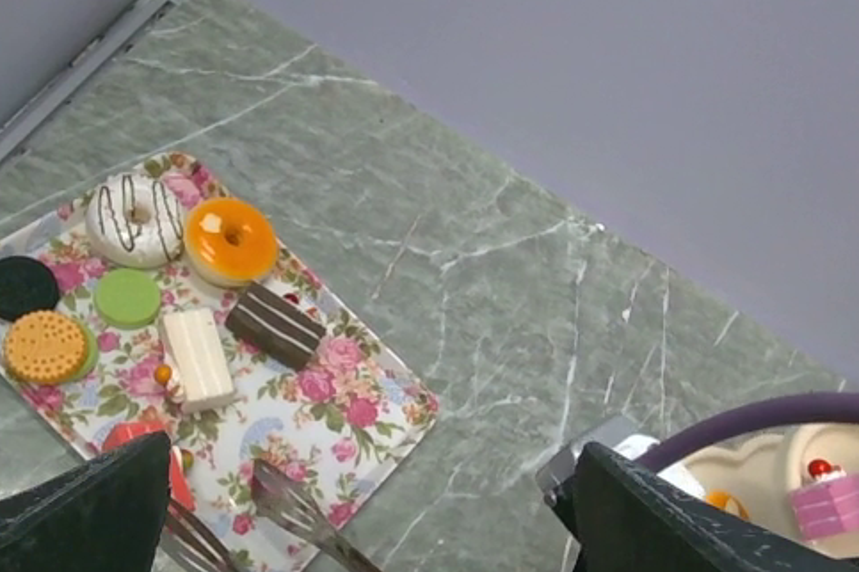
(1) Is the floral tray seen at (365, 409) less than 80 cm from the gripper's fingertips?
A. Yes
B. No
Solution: A. Yes
